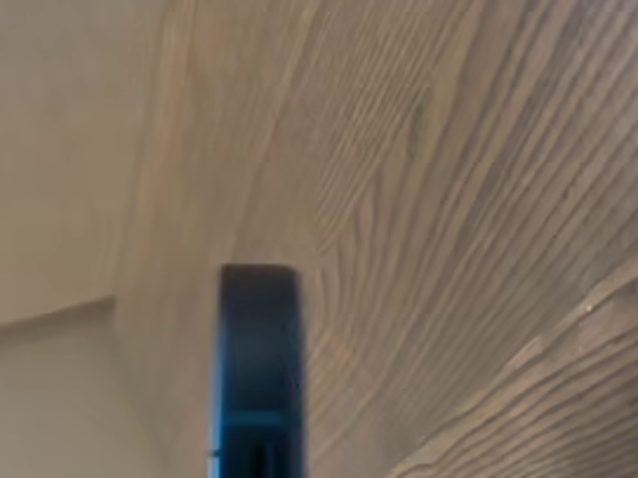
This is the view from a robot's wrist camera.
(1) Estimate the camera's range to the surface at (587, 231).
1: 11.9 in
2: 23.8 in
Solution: 1: 11.9 in
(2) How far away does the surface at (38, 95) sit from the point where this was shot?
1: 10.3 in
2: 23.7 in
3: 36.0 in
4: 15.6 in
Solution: 2: 23.7 in
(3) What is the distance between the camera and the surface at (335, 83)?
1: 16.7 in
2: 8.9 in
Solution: 1: 16.7 in
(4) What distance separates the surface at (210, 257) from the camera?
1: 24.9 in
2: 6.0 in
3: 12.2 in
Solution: 1: 24.9 in
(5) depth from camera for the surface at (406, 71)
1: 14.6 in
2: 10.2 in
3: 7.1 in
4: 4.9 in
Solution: 1: 14.6 in
